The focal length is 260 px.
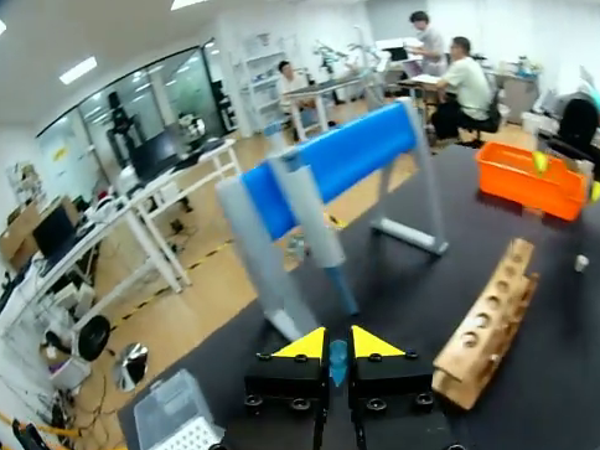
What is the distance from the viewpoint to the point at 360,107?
456.3 centimetres

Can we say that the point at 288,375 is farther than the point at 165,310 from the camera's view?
No

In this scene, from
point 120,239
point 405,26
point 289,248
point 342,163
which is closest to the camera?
point 342,163

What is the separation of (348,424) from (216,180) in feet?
11.094

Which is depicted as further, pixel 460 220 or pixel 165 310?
pixel 165 310

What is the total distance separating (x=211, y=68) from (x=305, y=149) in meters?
5.890

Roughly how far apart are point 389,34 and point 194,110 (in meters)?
4.706

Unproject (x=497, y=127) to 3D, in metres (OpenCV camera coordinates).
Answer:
(1.698, -0.894, 1.718)

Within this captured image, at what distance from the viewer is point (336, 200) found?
6.996 feet

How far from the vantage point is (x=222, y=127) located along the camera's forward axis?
18.106 feet

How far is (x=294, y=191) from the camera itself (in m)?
0.227

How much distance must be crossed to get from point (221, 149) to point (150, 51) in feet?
14.910

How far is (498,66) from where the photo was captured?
2.384m

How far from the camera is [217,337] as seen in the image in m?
0.421

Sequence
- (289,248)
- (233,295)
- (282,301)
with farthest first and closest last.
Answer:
(289,248) → (233,295) → (282,301)

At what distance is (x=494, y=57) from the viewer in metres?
3.111

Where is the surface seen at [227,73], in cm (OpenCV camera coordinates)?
(-140.9, -273.6, 412.2)

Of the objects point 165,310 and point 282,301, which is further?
point 165,310

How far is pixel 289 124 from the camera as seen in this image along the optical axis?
4.578 metres

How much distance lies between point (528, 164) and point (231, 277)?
172.4cm

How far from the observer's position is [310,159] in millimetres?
263

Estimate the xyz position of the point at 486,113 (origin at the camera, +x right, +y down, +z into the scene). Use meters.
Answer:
(1.565, -0.994, 1.702)

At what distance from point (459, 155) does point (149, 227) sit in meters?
1.684
